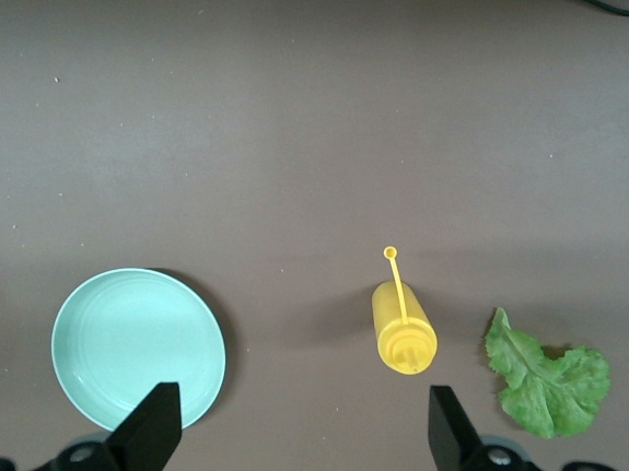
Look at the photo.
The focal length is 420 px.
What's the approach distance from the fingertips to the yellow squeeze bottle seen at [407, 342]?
16.0 centimeters
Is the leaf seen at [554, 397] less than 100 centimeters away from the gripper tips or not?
Yes
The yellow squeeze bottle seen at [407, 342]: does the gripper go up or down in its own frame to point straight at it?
Down
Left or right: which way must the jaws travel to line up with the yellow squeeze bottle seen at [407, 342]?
Right
